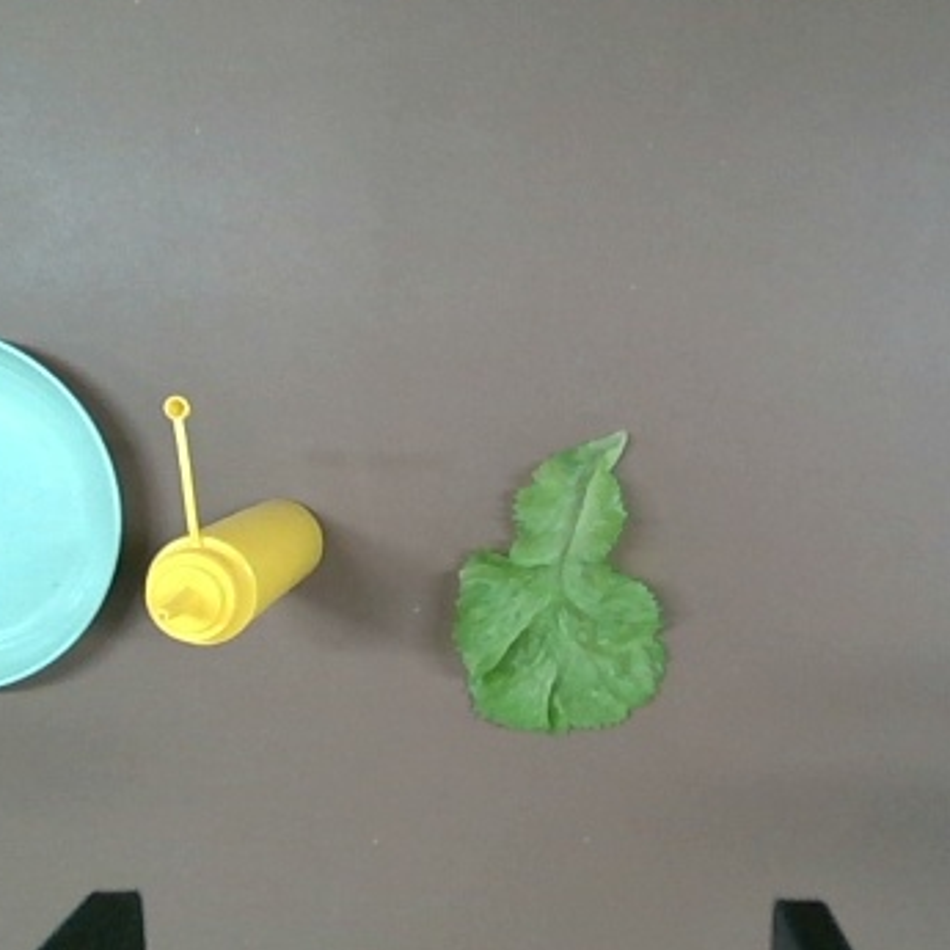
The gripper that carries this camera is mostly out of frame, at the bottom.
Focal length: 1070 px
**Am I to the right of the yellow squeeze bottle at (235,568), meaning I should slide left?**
yep

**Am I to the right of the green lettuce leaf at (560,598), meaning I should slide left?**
nope

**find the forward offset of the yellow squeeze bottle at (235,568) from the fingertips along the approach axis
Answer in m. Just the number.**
0.288

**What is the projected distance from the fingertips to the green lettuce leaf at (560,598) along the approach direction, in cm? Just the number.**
41.6

